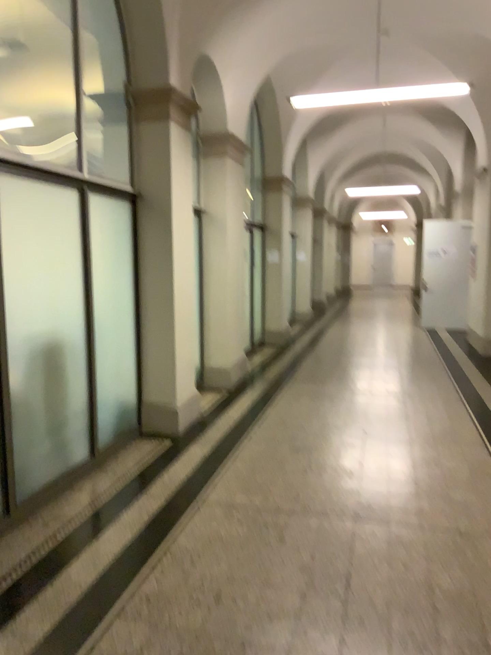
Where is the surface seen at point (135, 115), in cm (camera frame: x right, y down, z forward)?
(-95, -180, 475)

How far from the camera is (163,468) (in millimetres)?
4367

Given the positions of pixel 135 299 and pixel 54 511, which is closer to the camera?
pixel 54 511

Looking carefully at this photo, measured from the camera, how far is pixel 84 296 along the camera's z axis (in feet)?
13.1

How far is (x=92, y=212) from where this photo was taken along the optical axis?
13.3 feet

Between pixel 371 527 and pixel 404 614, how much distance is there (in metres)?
0.85

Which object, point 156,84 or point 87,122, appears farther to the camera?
point 156,84

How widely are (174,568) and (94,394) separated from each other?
166 cm

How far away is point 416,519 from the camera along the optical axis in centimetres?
350

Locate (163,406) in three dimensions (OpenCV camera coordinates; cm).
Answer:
(-74, 80, 500)

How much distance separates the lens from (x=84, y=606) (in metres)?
2.58

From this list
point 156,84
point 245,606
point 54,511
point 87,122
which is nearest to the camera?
point 245,606

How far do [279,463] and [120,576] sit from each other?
1.85m

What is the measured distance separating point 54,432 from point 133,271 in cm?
168

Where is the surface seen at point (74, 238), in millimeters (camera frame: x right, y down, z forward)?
(-1204, -582, 3836)

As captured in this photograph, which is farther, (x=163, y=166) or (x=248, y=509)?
(x=163, y=166)

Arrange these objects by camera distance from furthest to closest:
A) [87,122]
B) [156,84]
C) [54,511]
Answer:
[156,84], [87,122], [54,511]

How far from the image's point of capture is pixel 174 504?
12.2ft

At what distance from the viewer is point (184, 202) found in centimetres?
494

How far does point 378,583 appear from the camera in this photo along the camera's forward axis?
2.78m

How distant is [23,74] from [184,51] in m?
2.02

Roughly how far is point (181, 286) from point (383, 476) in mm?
2372

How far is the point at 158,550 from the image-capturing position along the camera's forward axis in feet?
10.2
